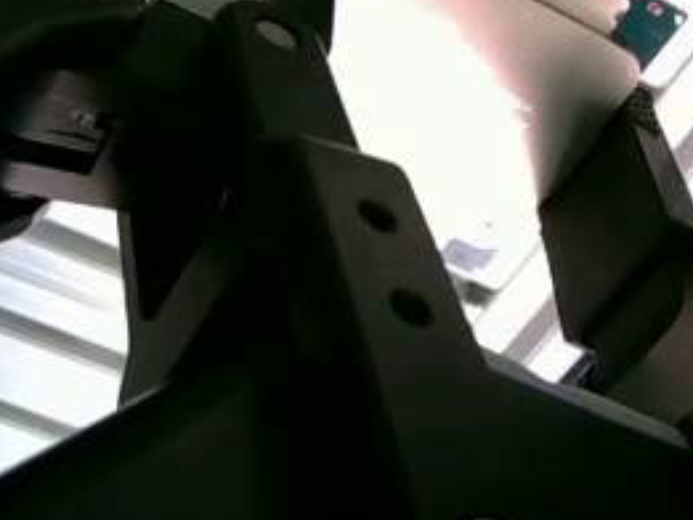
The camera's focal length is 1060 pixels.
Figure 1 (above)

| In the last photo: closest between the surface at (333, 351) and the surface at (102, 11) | the surface at (333, 351) |
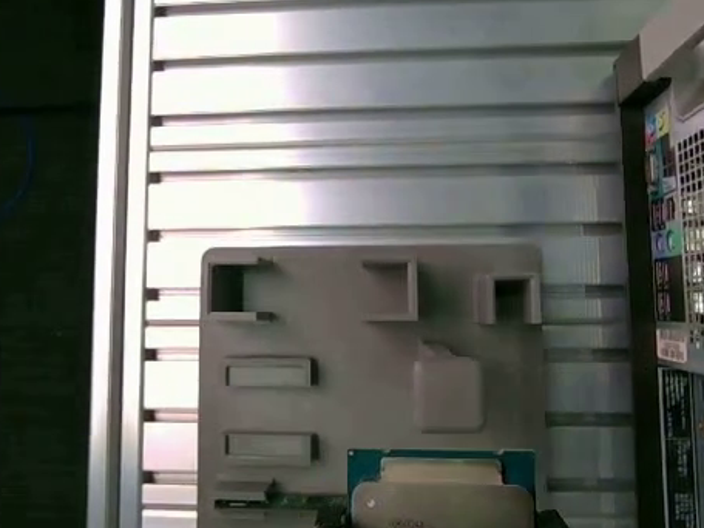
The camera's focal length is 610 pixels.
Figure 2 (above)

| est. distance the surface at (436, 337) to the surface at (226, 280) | 137 millimetres |
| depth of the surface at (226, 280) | 384 millimetres |
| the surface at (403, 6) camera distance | 399 millimetres |
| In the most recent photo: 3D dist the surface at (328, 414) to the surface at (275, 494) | 60 millimetres |
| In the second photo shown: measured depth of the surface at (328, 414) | 387 millimetres |
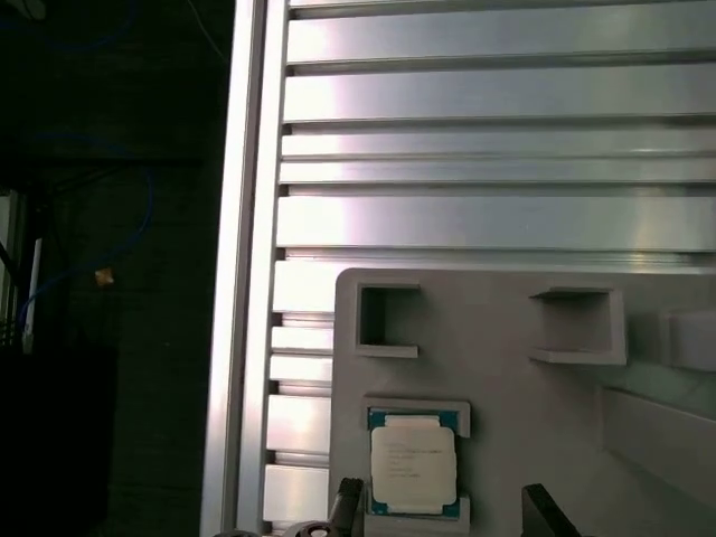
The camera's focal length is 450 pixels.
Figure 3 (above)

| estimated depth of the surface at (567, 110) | 258 millimetres |
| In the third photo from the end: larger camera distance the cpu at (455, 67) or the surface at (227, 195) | the cpu at (455, 67) |
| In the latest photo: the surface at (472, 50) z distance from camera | 264 millimetres |
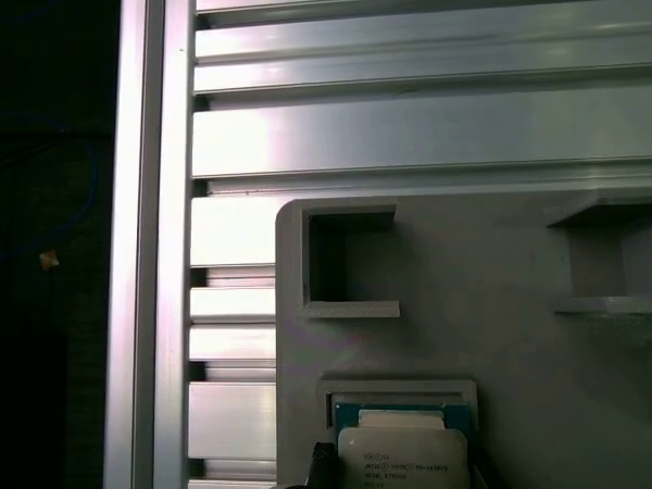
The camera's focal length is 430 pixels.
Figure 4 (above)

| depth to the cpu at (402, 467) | 131 millimetres |
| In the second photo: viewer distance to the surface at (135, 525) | 392 millimetres |
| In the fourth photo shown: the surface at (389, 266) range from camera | 172 millimetres |
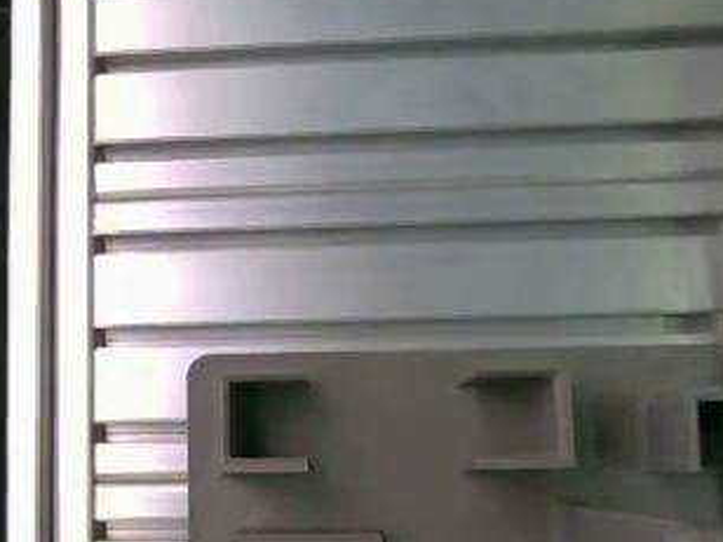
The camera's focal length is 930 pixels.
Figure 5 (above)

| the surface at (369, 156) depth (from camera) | 395 millimetres |
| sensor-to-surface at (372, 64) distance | 404 millimetres |
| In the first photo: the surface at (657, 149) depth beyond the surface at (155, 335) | 36 millimetres |
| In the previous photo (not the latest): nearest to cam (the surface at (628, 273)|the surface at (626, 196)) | the surface at (626, 196) |
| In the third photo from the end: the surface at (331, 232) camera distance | 258 millimetres |
